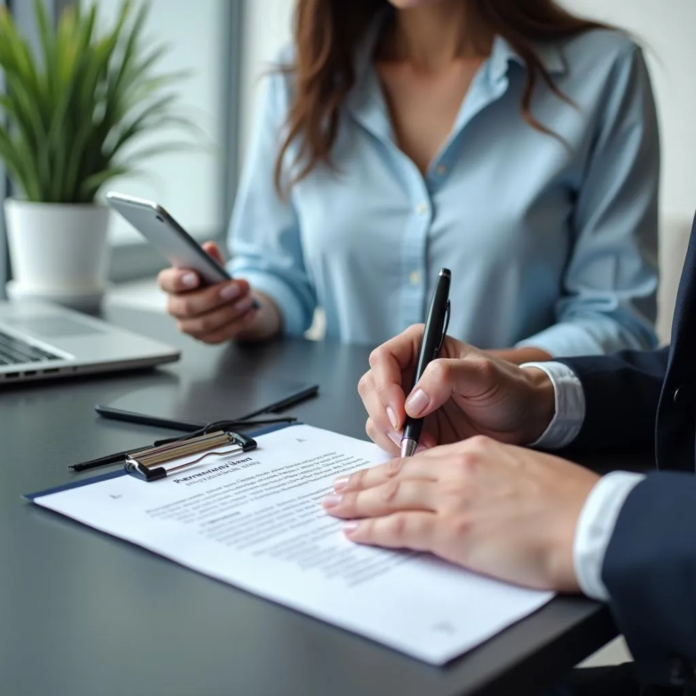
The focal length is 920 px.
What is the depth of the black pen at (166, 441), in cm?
74.4
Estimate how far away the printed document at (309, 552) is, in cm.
57.2
